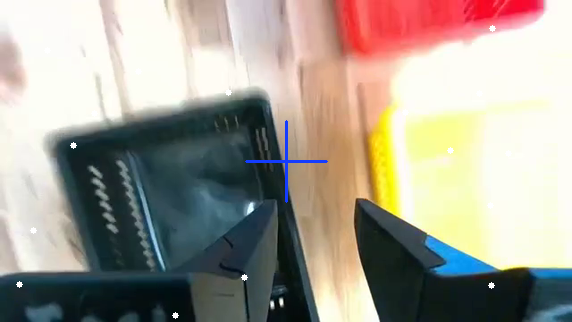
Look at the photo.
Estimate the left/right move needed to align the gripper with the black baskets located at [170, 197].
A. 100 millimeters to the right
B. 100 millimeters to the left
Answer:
B. 100 millimeters to the left
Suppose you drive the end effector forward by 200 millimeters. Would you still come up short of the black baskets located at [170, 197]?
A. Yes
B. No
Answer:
B. No
